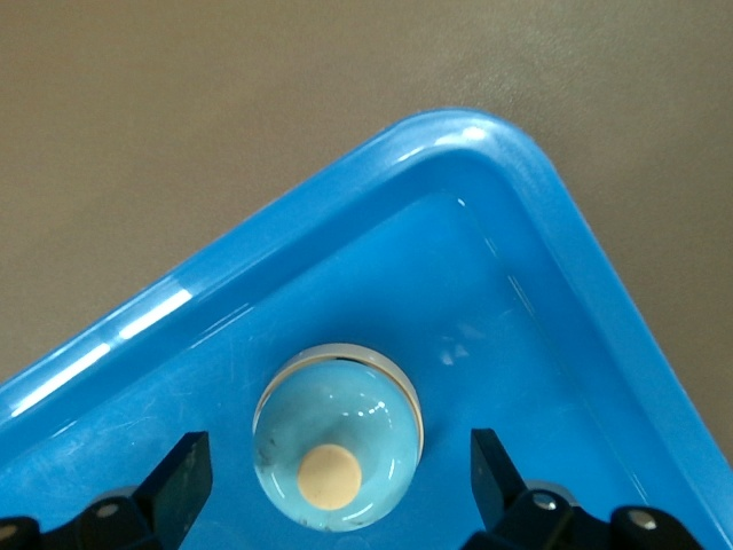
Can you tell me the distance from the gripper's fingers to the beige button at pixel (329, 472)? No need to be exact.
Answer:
3 cm.
